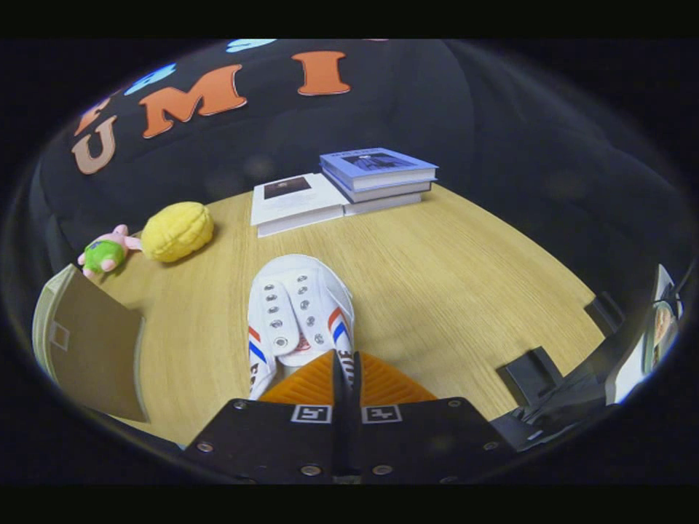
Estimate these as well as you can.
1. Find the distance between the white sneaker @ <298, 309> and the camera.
16.7 centimeters.
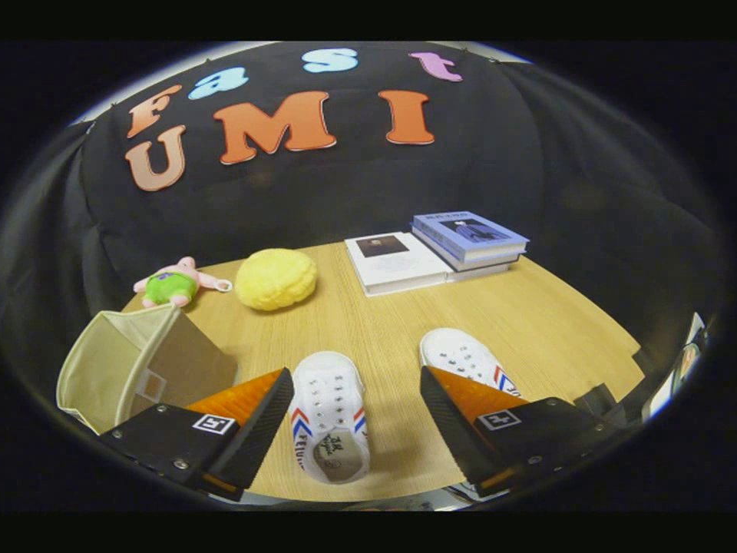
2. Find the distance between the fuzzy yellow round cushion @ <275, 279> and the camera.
40.0 centimeters.
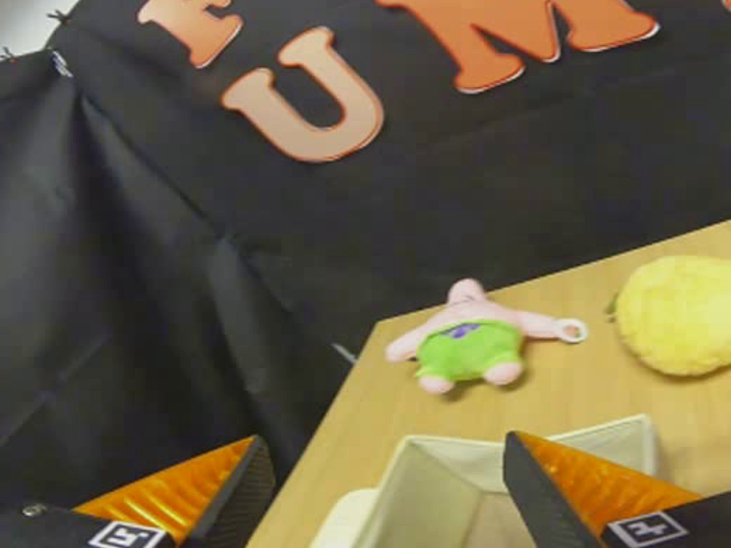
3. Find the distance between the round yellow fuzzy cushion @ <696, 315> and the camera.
32.9 centimeters.
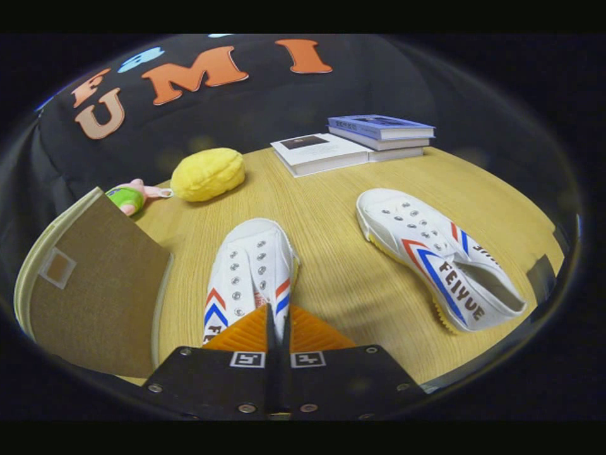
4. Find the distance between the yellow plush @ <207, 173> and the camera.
32.6 centimeters.
